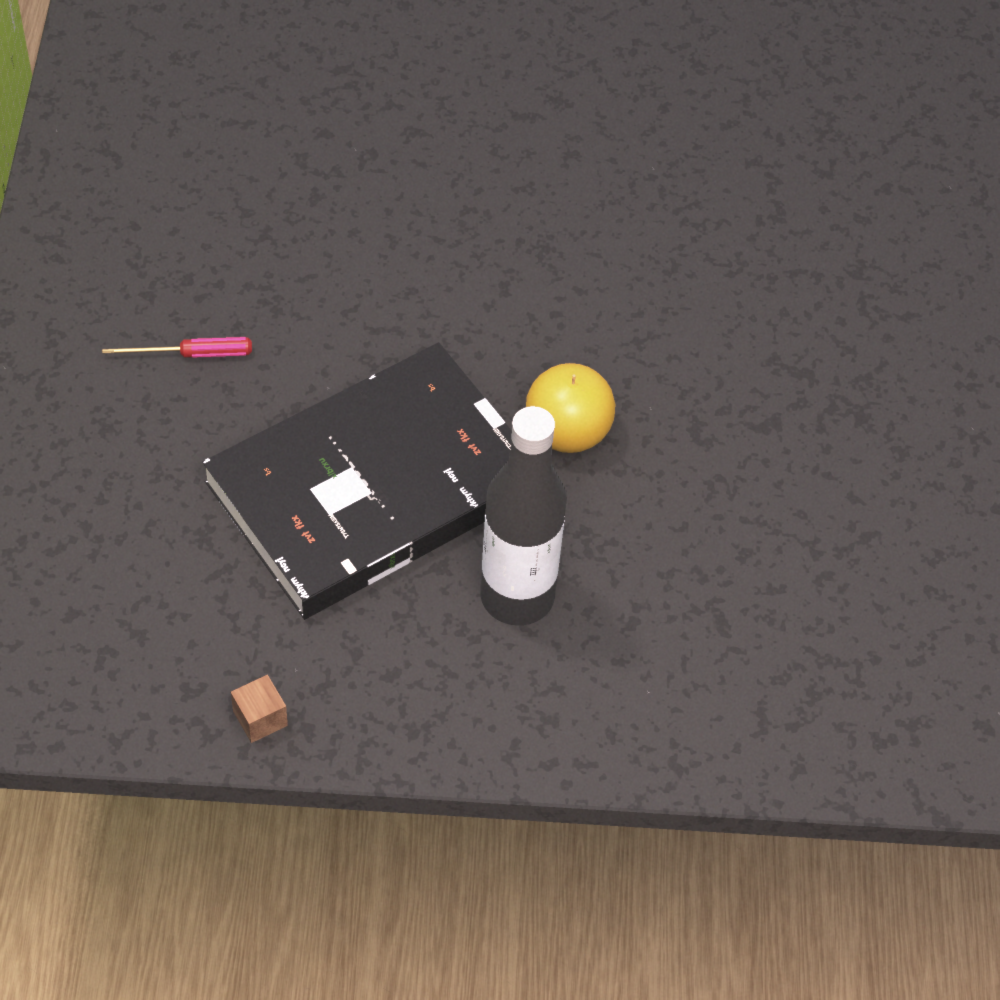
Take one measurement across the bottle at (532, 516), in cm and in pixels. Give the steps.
Physical span ≈ 5.8 cm
Edge pixels: (486, 511), (563, 520)
Apparent span = sqrt((563 - 486)^2 + (520 - 511)^2) = 78 px
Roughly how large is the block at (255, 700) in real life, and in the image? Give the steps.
Physical span ≈ 4.0 cm
Edge pixels: (248, 684), (270, 732)
Apparent span = sqrt((270 - 248)^2 + (732 - 684)^2) = 53 px
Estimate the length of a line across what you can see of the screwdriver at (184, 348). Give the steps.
Physical span ≈ 12.6 cm
Edge pixels: (102, 351), (251, 346)
Apparent span = sqrt((251 - 102)^2 + (351 - 346)^2) = 149 px
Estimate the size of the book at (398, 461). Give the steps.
Physical span ≈ 23.1 cm
Edge pixels: (249, 543), (493, 410)
Apparent span = sqrt((493 - 249)^2 + (543 - 410)^2) = 278 px
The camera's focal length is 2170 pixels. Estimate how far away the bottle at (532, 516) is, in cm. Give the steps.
Distance from the camera = focal length * physical span / apparent span = 2170 * 5.8 / 78 = 161.4 cm
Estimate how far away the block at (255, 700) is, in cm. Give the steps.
Distance from the camera = focal length * physical span / apparent span = 2170 * 4.0 / 53 = 163.8 cm
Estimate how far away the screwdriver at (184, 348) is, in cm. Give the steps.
Distance from the camera = focal length * physical span / apparent span = 2170 * 12.6 / 149 = 183.5 cm
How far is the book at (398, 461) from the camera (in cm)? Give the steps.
Distance from the camera = focal length * physical span / apparent span = 2170 * 23.1 / 278 = 180.3 cm
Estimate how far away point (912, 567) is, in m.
1.763
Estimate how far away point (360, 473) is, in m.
1.757
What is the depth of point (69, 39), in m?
2.057
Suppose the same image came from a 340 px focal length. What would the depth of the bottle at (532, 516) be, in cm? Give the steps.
Distance from the camera = focal length * physical span / apparent span = 340 * 5.8 / 78 = 25.3 cm
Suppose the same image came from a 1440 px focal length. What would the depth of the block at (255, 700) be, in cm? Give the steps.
Distance from the camera = focal length * physical span / apparent span = 1440 * 4.0 / 53 = 108.7 cm
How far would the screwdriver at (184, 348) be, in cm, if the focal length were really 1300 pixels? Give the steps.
Distance from the camera = focal length * physical span / apparent span = 1300 * 12.6 / 149 = 109.9 cm
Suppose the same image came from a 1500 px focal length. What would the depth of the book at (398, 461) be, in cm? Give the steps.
Distance from the camera = focal length * physical span / apparent span = 1500 * 23.1 / 278 = 124.6 cm
